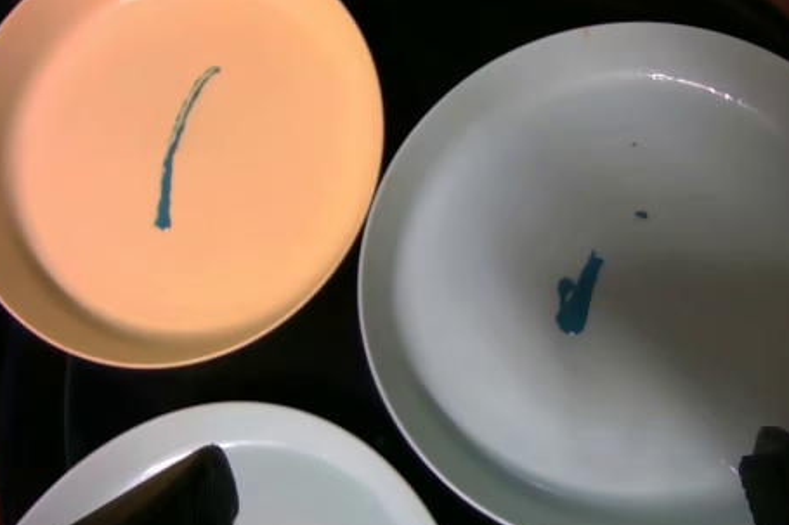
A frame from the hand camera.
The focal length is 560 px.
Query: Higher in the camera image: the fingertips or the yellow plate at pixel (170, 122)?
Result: The yellow plate at pixel (170, 122) is higher in the camera image.
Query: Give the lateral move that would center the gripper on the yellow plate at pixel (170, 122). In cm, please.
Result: 13.6 centimeters left to line up with the yellow plate.
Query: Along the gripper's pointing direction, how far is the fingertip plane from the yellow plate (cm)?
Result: Still 18.0 centimeters.
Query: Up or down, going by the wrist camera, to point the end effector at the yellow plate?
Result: Up, as the camera sees it.
